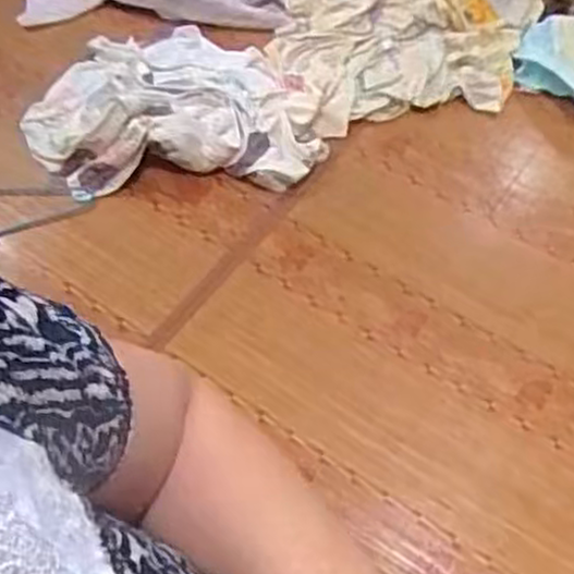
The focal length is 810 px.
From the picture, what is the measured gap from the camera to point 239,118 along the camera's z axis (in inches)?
50.84

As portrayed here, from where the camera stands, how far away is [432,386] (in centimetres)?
111.0

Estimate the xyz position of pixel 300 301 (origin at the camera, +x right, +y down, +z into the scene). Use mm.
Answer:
(19, 21, 1176)

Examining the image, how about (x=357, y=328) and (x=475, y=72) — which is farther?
(x=475, y=72)

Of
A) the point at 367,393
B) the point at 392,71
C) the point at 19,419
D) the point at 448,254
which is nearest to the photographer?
the point at 19,419

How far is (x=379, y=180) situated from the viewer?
1.291 m

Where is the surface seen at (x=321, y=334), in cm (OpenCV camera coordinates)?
(4.9, 6.8, 114.2)

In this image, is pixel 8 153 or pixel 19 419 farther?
pixel 8 153

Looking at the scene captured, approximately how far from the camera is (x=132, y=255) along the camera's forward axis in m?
1.217

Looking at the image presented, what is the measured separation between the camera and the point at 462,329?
1.157m

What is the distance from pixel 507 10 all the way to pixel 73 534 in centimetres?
147.1

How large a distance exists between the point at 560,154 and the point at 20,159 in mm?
875

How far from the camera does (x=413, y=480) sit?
3.382 ft

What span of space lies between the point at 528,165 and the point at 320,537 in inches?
43.06

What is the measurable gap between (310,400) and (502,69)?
0.724m

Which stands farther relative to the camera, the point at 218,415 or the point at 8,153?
the point at 8,153

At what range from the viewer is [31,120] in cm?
131.0

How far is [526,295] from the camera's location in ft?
3.932

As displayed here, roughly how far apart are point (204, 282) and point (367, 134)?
0.383 metres

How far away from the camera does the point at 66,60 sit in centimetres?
137.3

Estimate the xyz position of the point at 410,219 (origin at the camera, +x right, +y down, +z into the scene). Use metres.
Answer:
(0.191, -0.104, 1.259)

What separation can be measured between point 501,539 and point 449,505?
0.075 m

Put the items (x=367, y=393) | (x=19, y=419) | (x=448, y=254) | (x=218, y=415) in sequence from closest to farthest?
(x=19, y=419) → (x=218, y=415) → (x=367, y=393) → (x=448, y=254)
